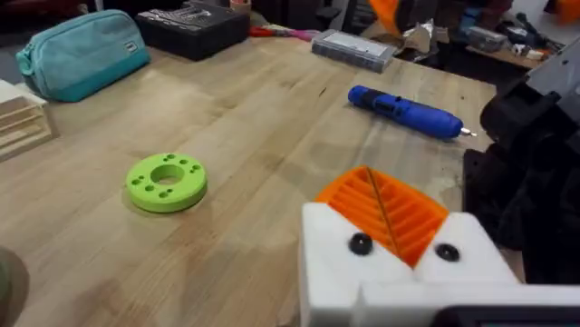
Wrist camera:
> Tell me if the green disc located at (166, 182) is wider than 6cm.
Yes.
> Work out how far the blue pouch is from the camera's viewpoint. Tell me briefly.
Approximately 53.0cm.
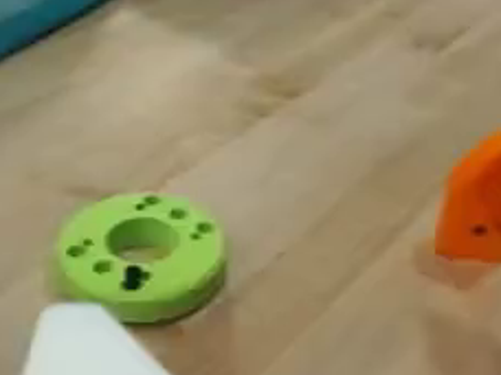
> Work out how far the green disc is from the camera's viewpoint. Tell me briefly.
Approximately 39.9cm.
